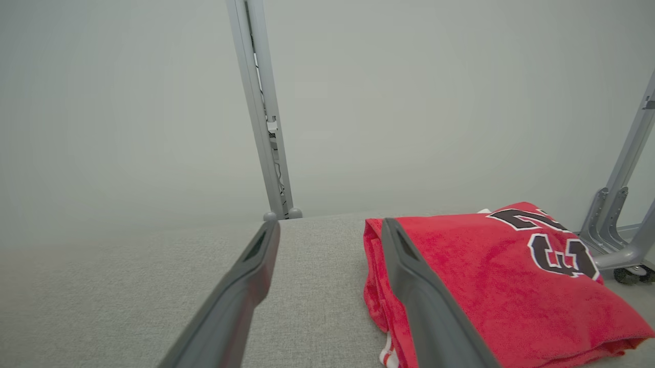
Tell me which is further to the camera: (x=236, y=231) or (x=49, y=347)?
(x=236, y=231)

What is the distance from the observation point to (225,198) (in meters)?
0.724

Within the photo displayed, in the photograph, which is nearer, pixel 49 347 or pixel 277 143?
pixel 49 347

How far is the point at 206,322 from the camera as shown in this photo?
2.42 inches

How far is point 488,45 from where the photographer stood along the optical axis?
589 millimetres

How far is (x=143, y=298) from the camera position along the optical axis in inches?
11.11

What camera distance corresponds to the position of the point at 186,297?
0.279 meters

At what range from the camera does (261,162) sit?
0.689 m

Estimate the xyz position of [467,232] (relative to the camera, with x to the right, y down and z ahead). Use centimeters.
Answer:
(13.1, 2.9, 23.4)

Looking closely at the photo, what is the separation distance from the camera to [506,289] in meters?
0.195

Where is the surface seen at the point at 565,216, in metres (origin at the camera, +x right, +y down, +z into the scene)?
(0.793, 0.048, 0.808)

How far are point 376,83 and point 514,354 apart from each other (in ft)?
1.977

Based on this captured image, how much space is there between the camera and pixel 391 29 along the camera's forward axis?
0.571 m

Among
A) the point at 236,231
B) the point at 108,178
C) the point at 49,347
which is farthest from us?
the point at 108,178

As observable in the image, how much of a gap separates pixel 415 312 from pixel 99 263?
46.2cm

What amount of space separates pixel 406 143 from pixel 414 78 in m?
0.159

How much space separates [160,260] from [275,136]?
1.388ft

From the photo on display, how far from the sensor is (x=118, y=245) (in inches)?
16.13

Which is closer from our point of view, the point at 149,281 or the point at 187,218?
the point at 149,281

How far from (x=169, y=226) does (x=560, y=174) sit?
1.189 metres

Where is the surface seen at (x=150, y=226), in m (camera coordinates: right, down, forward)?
(-0.524, 0.073, 0.742)

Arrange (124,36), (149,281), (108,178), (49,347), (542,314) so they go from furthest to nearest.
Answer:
(108,178)
(124,36)
(149,281)
(49,347)
(542,314)

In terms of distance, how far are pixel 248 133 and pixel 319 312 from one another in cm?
53.2
